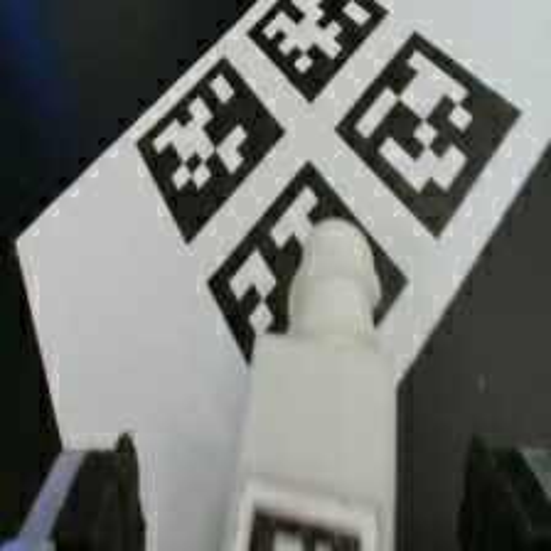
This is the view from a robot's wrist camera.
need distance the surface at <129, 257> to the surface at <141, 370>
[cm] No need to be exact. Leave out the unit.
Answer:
3
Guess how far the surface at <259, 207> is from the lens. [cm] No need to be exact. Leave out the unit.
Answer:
14
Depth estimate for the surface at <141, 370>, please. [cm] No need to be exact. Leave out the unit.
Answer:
13
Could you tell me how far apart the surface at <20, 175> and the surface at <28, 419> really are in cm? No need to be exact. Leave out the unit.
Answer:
8
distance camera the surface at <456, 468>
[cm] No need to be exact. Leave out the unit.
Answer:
10
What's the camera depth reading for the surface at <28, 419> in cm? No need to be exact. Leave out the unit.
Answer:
13
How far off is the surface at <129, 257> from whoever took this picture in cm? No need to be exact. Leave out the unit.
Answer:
15
